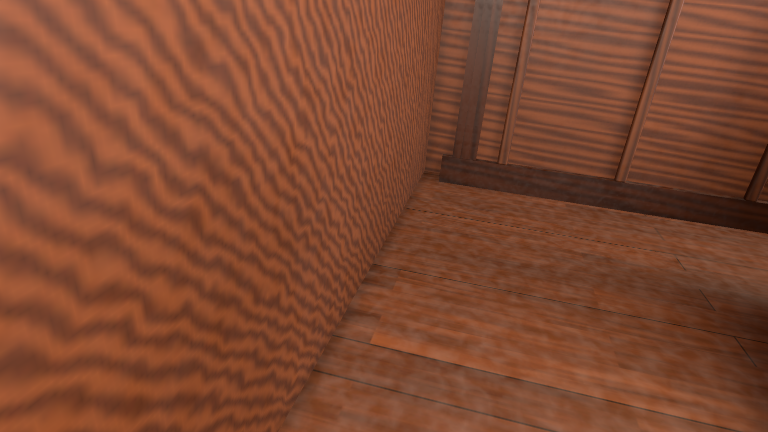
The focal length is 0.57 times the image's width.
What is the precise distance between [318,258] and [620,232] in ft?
4.964

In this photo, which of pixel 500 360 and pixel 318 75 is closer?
pixel 318 75

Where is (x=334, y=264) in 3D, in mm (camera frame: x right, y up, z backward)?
(-119, -117, -1063)

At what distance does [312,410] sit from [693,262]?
5.140 ft

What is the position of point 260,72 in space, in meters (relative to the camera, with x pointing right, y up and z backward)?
(-0.161, 0.187, -0.578)

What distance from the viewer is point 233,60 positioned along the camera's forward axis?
0.514m

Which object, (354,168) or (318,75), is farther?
(354,168)

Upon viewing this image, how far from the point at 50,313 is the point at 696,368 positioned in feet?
4.534

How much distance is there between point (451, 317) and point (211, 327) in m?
0.825

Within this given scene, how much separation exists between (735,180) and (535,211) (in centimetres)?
98.1

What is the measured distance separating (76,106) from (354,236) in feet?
2.942

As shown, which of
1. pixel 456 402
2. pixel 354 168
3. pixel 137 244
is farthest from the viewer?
pixel 354 168

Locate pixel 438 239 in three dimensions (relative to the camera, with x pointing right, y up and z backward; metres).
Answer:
(0.211, -0.091, -1.710)

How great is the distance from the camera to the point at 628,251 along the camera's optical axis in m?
1.747

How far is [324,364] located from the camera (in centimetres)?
105.9

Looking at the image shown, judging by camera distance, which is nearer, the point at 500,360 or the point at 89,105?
the point at 89,105

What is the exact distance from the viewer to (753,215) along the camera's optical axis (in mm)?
2014

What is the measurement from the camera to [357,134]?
1.062 meters

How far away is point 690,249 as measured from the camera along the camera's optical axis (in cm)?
181.0

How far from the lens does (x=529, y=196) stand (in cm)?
222.7

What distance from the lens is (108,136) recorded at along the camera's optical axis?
36.3 cm

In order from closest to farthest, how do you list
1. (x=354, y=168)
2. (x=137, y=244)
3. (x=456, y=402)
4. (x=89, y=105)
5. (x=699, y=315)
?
(x=89, y=105) < (x=137, y=244) < (x=456, y=402) < (x=354, y=168) < (x=699, y=315)

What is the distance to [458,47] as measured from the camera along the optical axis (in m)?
2.177
